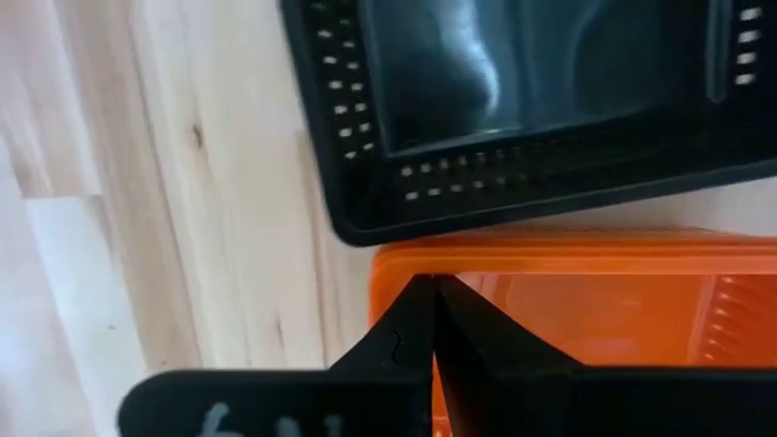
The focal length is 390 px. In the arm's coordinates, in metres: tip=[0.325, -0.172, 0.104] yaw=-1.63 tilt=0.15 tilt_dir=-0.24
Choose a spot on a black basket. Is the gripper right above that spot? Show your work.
Black basket: at (522, 121)
Spot straight below the gripper: (408, 213)
Offset right in the image ≈ 0.056 m
Offset up in the image ≈ 0.048 m
Image right, in the arm's axes = (cos(yaw), sin(yaw)) = (cos(-1.63), sin(-1.63)) = (-0.059, -0.998)
Image up, in the arm's axes = (-sin(yaw), cos(yaw)) = (0.998, -0.059)
Move = offset right × image right + offset up × image up = 0.056 × (-0.059, -0.998) + 0.048 × (0.998, -0.059) = (0.045, -0.059) m
New position = tip + move = (0.325, -0.172) + (0.045, -0.059) = (0.370, -0.231) m
Length of the move = √(0.045² + (-0.059)²) = 0.074 m
Lined up (within 0.02 m)? 0.074 ≥ 0.02, so no
